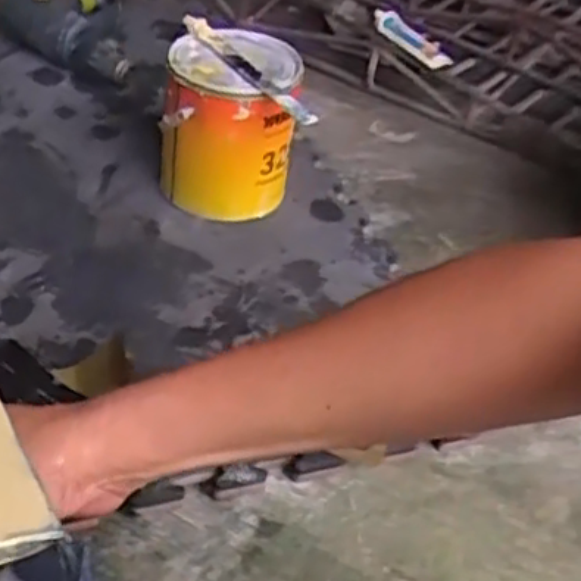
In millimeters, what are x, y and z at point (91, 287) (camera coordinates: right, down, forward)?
(-222, -4, 979)

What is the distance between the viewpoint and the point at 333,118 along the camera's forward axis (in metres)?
1.411

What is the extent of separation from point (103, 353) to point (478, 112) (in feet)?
2.590

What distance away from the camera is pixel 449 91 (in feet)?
4.638

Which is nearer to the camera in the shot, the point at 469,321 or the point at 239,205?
the point at 469,321

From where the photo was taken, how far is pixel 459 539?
80.8 cm

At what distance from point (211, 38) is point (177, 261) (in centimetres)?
27.0

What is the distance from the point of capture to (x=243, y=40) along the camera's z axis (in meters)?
1.086

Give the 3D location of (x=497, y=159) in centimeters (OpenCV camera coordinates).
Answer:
(30.4, -19.0, 137.2)

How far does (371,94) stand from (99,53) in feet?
1.412

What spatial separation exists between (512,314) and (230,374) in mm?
127

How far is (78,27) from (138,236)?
44.2 centimetres

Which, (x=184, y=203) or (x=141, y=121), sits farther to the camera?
(x=141, y=121)

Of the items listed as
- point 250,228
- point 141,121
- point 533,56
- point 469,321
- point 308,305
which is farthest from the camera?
point 533,56

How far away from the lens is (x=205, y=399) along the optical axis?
1.327 ft

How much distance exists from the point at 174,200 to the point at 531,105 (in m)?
0.592

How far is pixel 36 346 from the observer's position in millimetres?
887

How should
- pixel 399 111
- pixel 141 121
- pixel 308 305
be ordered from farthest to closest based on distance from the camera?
1. pixel 399 111
2. pixel 141 121
3. pixel 308 305

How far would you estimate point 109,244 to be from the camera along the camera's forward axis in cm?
104.4

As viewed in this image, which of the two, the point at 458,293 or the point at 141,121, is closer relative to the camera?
the point at 458,293

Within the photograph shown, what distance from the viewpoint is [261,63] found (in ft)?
3.472

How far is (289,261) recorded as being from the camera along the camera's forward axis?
3.448 ft

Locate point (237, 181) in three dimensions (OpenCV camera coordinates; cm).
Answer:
(-6.5, -12.9, 108.6)
